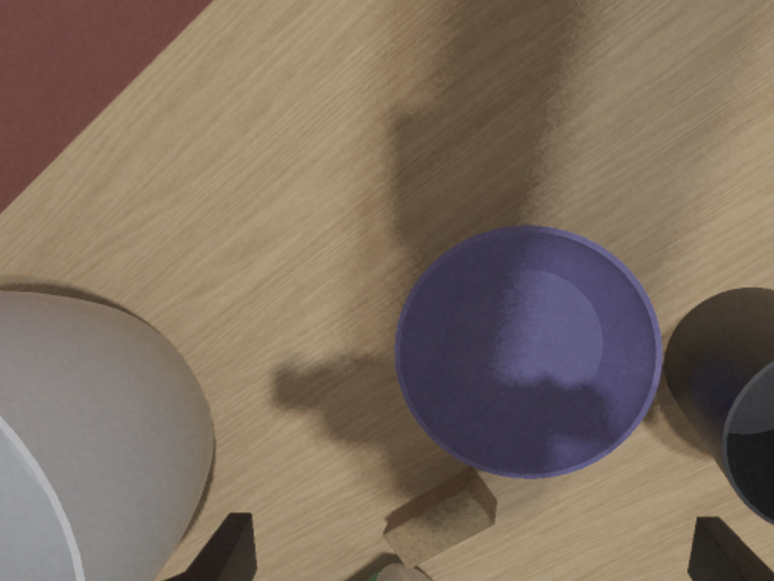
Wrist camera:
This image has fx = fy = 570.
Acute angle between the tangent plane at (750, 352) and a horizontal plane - 90 degrees
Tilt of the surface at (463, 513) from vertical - 90 degrees
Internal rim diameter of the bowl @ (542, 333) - 12.2 cm
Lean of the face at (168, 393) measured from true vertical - 13 degrees
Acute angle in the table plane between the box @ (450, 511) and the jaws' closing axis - 37 degrees
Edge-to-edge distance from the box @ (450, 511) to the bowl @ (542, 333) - 2.0 cm
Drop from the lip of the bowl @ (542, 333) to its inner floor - 2.7 cm
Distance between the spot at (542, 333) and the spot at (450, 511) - 11.0 cm
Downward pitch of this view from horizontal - 72 degrees
